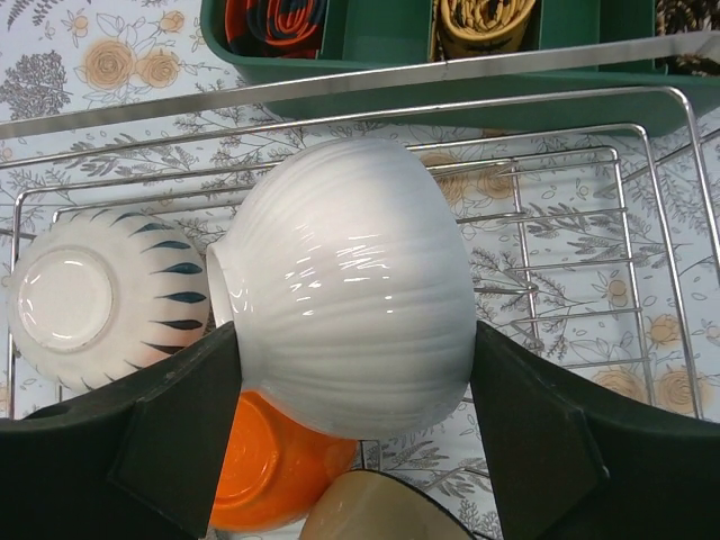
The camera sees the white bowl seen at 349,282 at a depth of twelve centimetres.
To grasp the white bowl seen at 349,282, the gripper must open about seven centimetres.
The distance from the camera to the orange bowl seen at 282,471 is twenty-one centimetres.
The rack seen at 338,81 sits twenty centimetres from the camera.
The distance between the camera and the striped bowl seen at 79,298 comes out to twenty-two centimetres.
